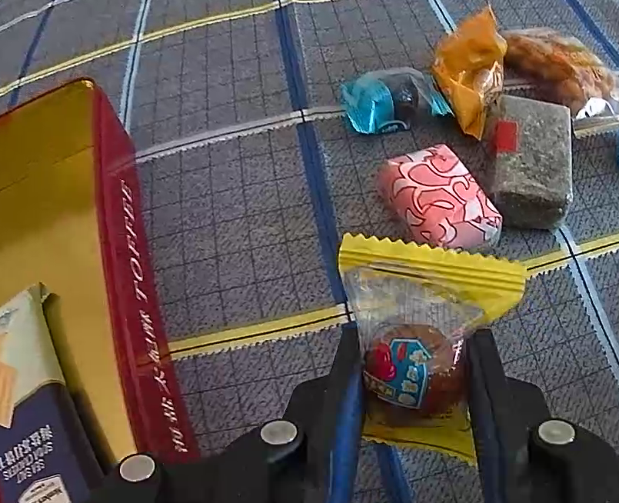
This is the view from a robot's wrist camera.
Let me know whether the spot at <544, 320> is farther from the camera than 40 centimeters. Return a boolean.

False

From where this photo was taken, how far away is the spot at <591, 220>? A rough figure will do.

I'd estimate 19 centimeters.

Using depth, how far is the spot at <526, 307> from the spot at <315, 361>? A rough figure will do.

They're about 9 centimeters apart.

How far away does the spot at <315, 361> sit from the point where this was shot? A rough figure will do.

The camera is 19 centimeters from the spot at <315, 361>.

Estimate the camera's range to the spot at <245, 404>. A rough figure will do.

It's 18 centimeters away.

